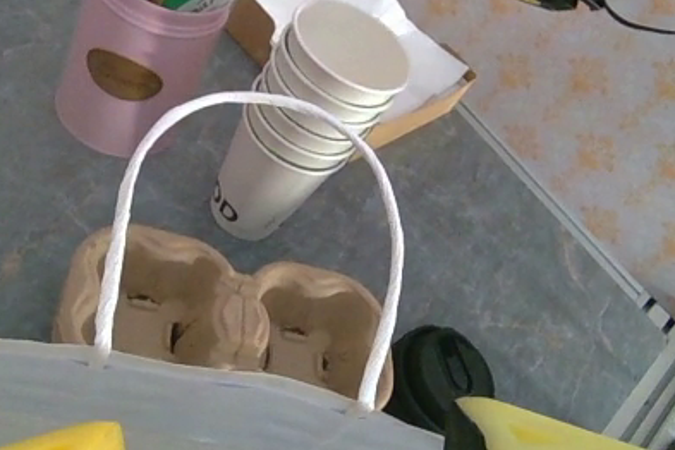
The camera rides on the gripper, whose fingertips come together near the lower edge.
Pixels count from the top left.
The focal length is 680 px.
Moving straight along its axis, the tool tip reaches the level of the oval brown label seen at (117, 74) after 41 centimetres.
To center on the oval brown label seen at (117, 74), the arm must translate left.
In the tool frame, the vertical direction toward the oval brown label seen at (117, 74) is down.
